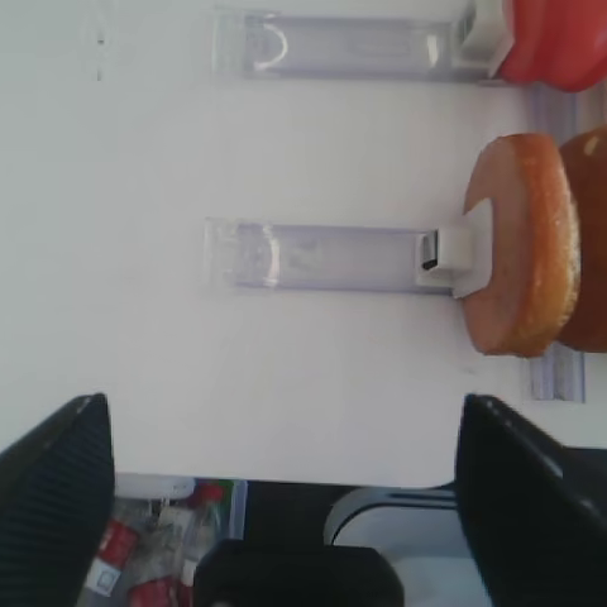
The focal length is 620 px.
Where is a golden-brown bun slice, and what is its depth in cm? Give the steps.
Position in the image: (516, 315)
Edges: (520, 354), (523, 134)
Apparent span = √((523 - 520)² + (354 - 134)²) = 220 px
Physical span ≈ 8.5 cm
Depth = focal length · physical span / apparent span = 620 · 8.5 / 220 = 24.0 cm
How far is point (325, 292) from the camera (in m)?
0.314
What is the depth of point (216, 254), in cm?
31.6
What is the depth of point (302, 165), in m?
0.323
